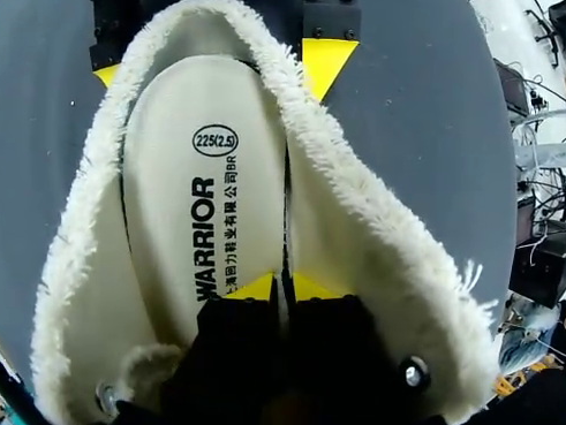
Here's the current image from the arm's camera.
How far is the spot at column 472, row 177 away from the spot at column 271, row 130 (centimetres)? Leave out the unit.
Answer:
13.2
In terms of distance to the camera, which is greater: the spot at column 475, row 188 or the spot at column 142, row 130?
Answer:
spot at column 475, row 188
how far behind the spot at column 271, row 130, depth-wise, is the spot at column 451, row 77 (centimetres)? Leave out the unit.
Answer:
2.2
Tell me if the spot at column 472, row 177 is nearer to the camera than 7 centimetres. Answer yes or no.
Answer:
No.
